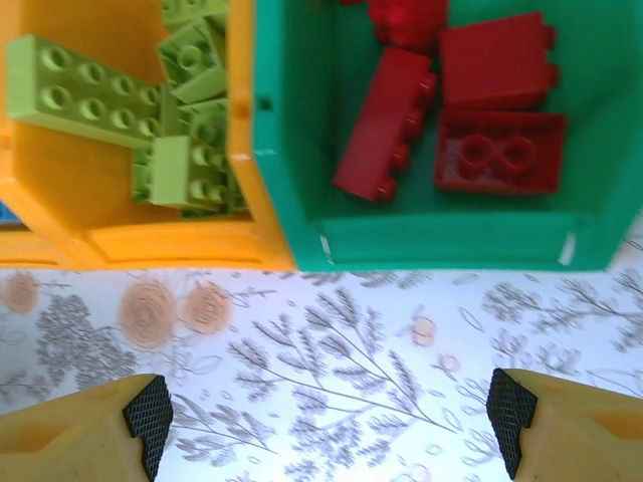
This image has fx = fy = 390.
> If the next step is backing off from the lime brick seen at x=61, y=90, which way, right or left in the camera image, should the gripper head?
right
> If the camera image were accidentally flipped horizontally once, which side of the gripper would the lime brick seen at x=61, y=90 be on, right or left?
right
